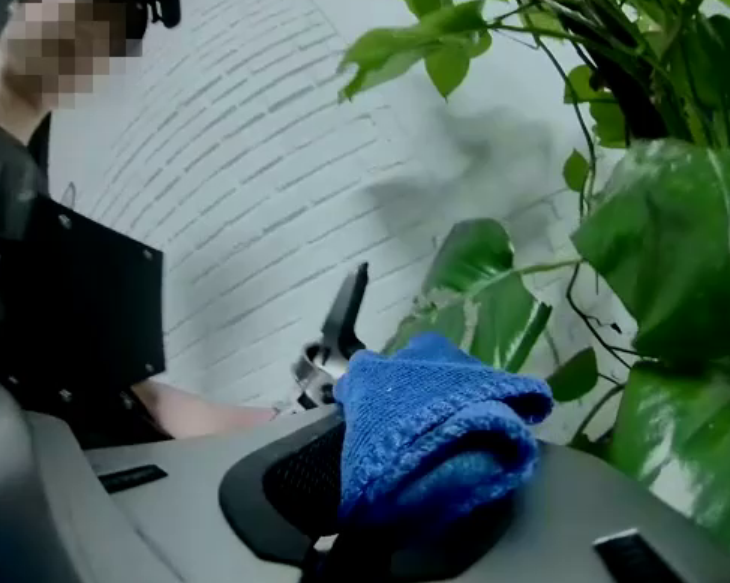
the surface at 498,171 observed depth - 0.438 m
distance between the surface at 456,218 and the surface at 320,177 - 0.314 m
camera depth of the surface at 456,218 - 0.463 m
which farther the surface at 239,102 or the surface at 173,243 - the surface at 173,243
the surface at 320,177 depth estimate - 0.464 m
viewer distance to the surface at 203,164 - 0.466 m
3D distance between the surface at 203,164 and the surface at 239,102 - 0.183 m
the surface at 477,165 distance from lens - 0.439 m
